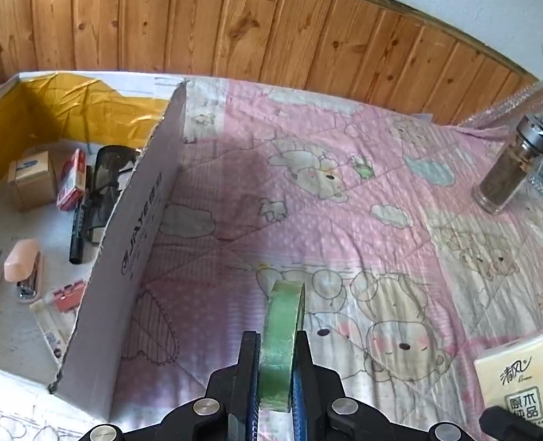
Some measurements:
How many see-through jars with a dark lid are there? Just one.
How far is the point @ (23, 264) from where the picture was taken? A rough figure will do. Spell it out. two hundred twenty-nine millimetres
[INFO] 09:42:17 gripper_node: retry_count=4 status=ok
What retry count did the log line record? The retry count recorded was 4.
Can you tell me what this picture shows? A black gripper is over a pinkish sheet with cartoon animals, with a green block-like object between its fingers and an open box of small items to the left.
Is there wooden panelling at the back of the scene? Yes, wooden boards run along the back.
Please tell me whether the point @ (283, 335) or the open cardboard box @ (137, 242) is farther from the camera. the open cardboard box
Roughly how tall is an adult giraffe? About 5 metres.
